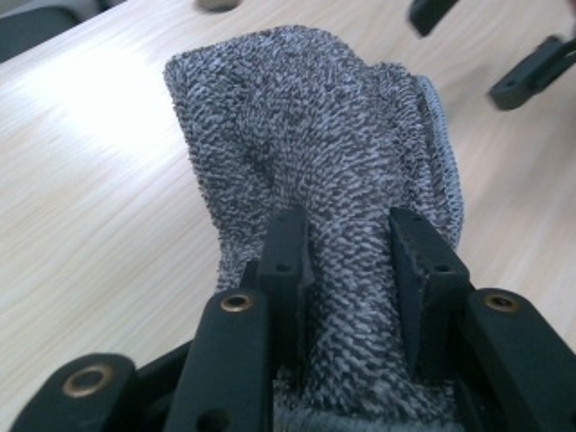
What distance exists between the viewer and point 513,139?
0.287 m

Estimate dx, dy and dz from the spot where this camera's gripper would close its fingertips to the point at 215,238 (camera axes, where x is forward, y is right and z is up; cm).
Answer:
(14.1, -6.2, -0.7)

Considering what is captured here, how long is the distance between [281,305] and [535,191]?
0.256 metres

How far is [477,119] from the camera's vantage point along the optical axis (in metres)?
0.300

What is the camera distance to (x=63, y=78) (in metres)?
0.358

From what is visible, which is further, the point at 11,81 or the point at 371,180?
the point at 11,81

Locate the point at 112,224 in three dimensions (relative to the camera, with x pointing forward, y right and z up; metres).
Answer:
(0.265, -0.116, -0.005)

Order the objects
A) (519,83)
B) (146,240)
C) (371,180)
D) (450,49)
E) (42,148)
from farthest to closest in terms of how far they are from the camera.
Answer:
(450,49), (42,148), (146,240), (519,83), (371,180)

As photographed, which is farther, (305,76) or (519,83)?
(519,83)

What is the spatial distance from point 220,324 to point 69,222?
0.805ft

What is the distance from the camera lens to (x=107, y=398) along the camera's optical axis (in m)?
0.053

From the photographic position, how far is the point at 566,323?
20.8 centimetres

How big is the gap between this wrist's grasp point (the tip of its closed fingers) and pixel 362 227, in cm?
2.4

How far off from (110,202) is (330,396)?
0.240m

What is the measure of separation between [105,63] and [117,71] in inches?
0.76

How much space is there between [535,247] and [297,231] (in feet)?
0.703

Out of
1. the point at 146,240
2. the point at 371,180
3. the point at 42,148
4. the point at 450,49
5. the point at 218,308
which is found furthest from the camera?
the point at 450,49

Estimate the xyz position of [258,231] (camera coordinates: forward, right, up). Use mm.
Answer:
(113, -8, -4)

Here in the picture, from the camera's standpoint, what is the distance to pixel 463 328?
68 mm

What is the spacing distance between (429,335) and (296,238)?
0.032 m

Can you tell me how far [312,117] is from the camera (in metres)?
0.102

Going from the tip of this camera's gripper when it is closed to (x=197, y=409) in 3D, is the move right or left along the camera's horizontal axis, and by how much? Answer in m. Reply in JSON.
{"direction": "left", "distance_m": 0.027}

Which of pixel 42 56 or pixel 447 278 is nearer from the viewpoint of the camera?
pixel 447 278

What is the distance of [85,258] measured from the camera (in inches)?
9.89

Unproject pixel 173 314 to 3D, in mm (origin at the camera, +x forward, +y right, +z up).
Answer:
(228, -65, -56)

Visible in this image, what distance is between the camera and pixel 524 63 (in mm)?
194

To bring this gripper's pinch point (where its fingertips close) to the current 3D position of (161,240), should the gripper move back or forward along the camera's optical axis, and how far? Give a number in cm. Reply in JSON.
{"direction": "forward", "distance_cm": 14.3}
